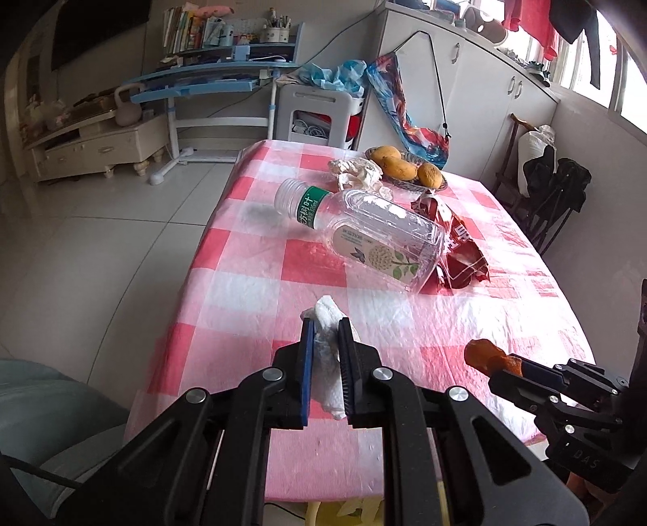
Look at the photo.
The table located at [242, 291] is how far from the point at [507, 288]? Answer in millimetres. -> 290
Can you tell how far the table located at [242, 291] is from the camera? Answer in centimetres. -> 18.5
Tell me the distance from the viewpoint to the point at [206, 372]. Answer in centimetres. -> 13.4
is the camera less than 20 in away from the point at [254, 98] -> no
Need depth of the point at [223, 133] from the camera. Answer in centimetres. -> 124.4
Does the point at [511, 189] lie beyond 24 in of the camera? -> yes
